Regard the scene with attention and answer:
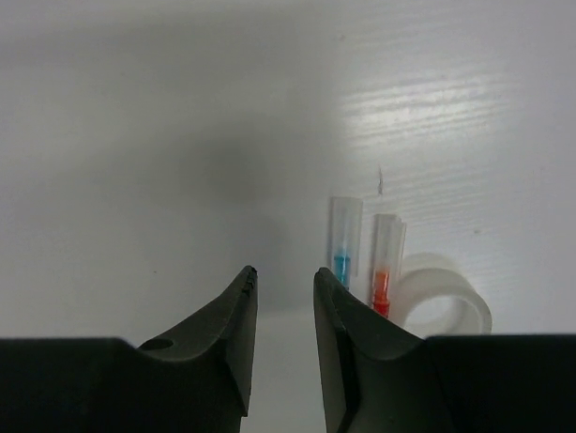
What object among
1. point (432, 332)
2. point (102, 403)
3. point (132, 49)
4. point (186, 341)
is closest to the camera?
point (102, 403)

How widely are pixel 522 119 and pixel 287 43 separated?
0.117 m

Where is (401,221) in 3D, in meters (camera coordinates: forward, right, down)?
(0.193, 0.060, 0.002)

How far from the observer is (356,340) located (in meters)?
0.073

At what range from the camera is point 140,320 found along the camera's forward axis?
22.2 centimetres

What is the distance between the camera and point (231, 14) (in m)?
0.168

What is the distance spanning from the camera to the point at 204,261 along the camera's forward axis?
0.207 m

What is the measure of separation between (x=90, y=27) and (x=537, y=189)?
0.232 meters

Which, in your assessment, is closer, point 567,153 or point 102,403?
point 102,403

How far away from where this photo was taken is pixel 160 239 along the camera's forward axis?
0.205 metres

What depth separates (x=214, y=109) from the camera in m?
0.182

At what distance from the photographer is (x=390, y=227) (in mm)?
195

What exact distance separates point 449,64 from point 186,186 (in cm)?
14.2

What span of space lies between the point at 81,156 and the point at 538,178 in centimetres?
23.5

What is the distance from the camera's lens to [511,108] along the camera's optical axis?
0.173 metres

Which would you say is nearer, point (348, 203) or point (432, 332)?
point (348, 203)

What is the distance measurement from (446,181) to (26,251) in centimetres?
23.6

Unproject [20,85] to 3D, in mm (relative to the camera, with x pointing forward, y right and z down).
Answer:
(184, -134, -65)

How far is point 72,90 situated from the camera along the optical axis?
183 mm

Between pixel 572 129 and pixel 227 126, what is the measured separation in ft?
0.547

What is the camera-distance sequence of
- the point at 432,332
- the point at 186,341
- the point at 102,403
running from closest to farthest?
the point at 102,403 → the point at 186,341 → the point at 432,332

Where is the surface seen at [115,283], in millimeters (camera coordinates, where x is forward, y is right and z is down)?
(215, -101, 39)

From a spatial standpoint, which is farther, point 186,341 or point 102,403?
point 186,341
